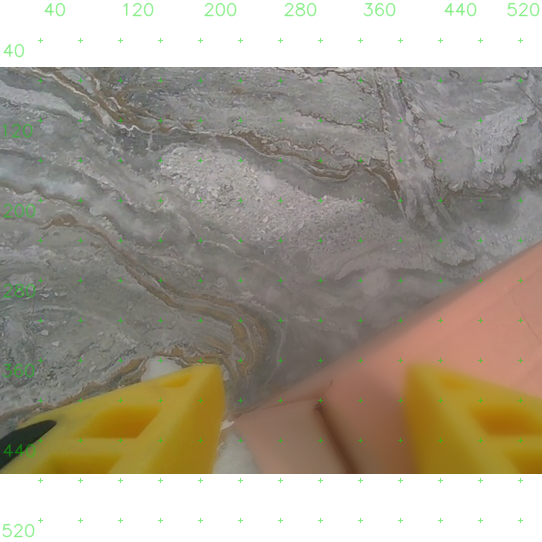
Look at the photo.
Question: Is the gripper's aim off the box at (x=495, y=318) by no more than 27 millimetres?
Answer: No

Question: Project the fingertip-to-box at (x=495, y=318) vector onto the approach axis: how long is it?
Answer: About 33 millimetres

